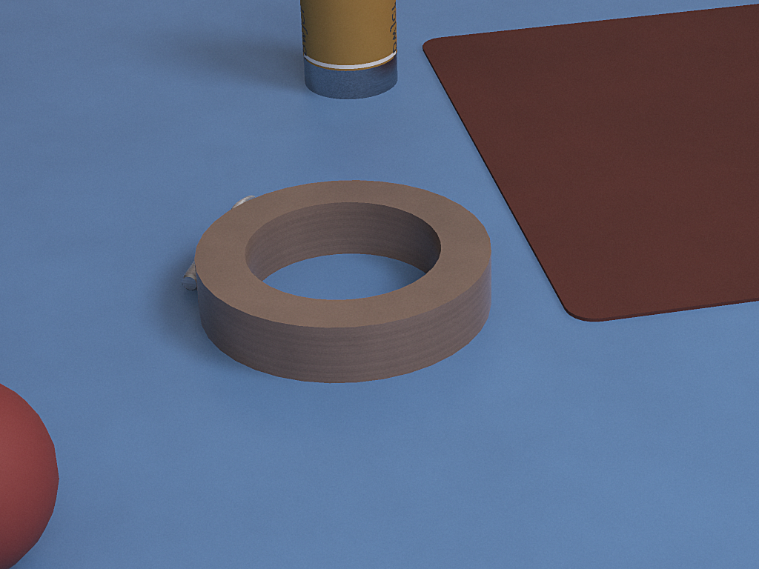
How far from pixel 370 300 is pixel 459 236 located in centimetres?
5.7

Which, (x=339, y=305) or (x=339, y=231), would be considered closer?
(x=339, y=305)

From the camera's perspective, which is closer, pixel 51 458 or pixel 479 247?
pixel 51 458

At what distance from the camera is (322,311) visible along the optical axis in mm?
655

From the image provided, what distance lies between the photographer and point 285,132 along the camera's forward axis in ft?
2.754

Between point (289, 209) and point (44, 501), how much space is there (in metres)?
0.210

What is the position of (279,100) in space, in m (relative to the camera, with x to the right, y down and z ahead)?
(-0.048, -0.089, 0.870)

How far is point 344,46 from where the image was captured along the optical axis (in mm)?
854

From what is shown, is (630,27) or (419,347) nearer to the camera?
(419,347)

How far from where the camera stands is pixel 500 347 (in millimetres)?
676

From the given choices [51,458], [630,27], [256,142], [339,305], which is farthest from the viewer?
[630,27]

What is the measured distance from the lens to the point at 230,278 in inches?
26.69

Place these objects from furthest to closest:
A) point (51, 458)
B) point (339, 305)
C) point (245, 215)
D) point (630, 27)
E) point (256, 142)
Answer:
1. point (630, 27)
2. point (256, 142)
3. point (245, 215)
4. point (339, 305)
5. point (51, 458)

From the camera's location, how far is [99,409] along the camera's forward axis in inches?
25.52

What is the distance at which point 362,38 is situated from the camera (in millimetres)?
853

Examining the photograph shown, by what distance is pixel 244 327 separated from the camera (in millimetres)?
661

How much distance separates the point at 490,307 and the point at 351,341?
0.074 m

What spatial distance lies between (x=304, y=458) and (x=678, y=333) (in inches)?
6.19

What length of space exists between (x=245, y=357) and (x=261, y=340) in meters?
0.013

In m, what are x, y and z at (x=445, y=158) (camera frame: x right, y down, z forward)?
(0.030, -0.057, 0.811)

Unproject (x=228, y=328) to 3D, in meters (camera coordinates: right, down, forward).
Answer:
(-0.056, 0.016, 0.668)

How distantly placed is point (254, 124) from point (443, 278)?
0.676 ft

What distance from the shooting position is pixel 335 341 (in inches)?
25.54
